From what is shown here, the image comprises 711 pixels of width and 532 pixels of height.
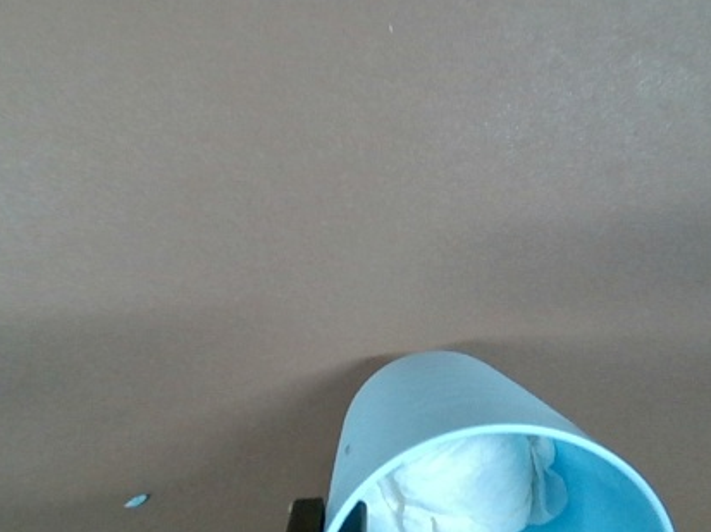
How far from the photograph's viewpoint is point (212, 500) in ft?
0.735

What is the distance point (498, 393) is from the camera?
17.1 cm

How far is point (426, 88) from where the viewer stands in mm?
218

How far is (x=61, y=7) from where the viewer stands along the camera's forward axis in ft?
0.691

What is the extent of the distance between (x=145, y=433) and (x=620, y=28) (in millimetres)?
207

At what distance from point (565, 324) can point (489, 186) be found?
0.054 m

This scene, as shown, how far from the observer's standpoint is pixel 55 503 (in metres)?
0.222

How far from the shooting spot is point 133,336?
0.219 m

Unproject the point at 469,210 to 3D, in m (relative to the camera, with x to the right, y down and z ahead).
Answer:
(0.038, -0.018, 0.222)

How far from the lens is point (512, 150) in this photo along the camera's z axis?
0.724ft

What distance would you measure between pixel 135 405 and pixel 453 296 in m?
0.112

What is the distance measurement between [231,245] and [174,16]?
74mm

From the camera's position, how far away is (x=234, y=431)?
0.731 feet

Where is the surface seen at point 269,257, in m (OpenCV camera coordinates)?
(-0.028, -0.003, 0.219)

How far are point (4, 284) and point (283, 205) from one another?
9.3 cm

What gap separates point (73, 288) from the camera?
0.712ft

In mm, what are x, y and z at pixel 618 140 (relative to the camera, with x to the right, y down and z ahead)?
(88, -42, 222)

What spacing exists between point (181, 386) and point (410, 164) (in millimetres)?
105
